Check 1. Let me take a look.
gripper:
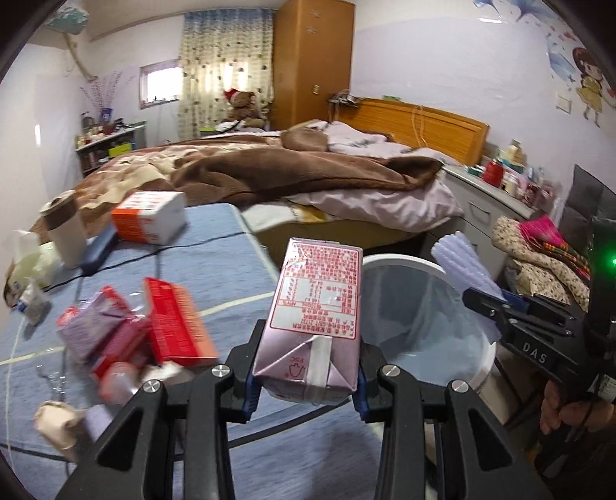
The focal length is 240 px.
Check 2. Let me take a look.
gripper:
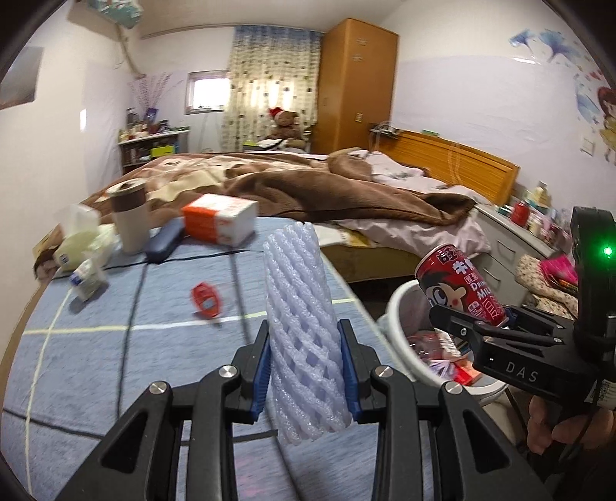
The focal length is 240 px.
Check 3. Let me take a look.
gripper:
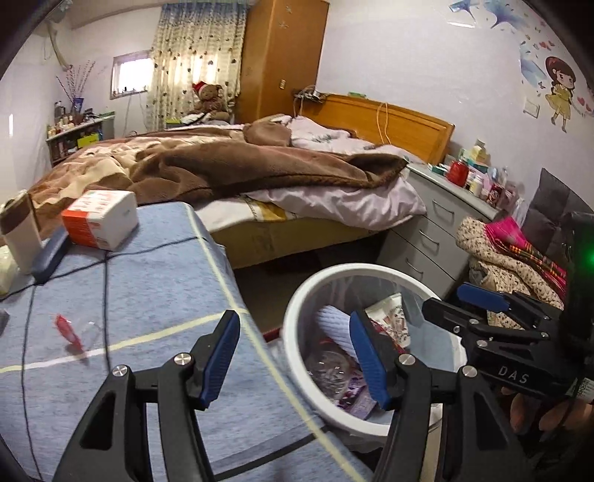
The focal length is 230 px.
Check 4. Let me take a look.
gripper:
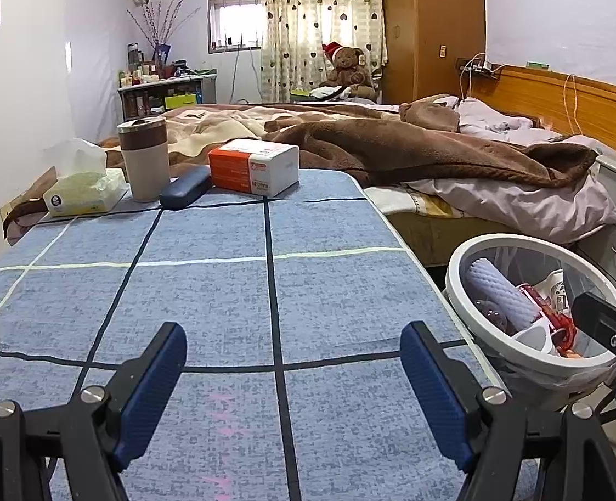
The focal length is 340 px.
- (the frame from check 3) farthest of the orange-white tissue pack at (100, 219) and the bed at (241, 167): the bed
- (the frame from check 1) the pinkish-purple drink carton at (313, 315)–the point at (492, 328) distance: 16.9 cm
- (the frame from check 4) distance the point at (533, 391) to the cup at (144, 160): 59.5 cm
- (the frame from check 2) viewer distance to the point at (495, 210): 76.0 cm
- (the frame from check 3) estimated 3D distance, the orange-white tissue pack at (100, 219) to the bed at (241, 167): 45.6 cm
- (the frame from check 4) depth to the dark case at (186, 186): 51.4 cm
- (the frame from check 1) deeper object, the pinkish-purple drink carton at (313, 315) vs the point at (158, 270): the point at (158, 270)
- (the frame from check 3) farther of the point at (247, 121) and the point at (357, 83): the point at (247, 121)
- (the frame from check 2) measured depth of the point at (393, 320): 30.2 cm
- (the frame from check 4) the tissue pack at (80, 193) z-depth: 46.4 cm
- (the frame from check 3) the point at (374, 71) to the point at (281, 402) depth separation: 99.4 cm
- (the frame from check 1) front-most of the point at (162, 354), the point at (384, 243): the point at (162, 354)
